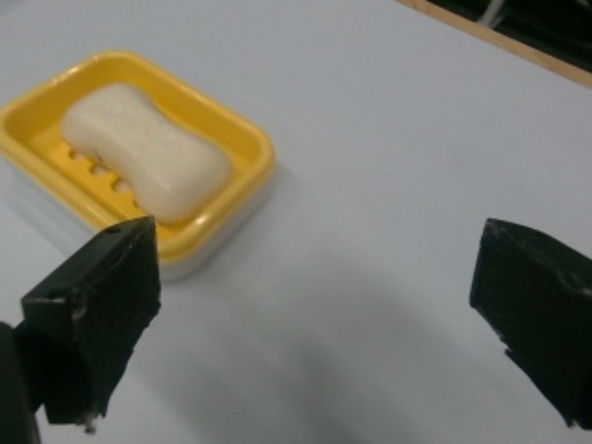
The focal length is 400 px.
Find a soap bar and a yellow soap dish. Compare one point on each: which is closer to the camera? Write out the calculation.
Soap bar: at (172, 169), depth ≈ 18.8 cm
Yellow soap dish: at (28, 121), depth ≈ 21.4 cm
Depths: 18.8 < 21.4
Closer: soap bar
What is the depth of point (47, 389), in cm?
6.5
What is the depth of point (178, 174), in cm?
18.8
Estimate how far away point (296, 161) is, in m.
0.253
